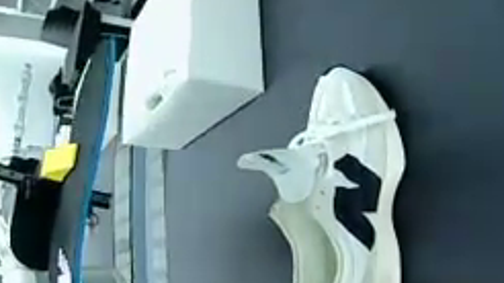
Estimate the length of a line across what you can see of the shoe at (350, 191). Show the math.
Actual span ~ 14.5 cm
Edge pixels: (272, 217), (401, 176)
Span in the image = sqrt((401 - 272)**2 + (217 - 176)**2) = 135 px
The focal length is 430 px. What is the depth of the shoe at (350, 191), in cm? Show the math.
Depth = focal length * actual span / span in the image = 430 * 14.5 / 135 = 46.2 cm
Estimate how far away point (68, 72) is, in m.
3.441
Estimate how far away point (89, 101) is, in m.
0.334
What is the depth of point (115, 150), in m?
1.556
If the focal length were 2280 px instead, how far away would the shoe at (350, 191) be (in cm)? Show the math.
Depth = focal length * actual span / span in the image = 2280 * 14.5 / 135 = 244.9 cm
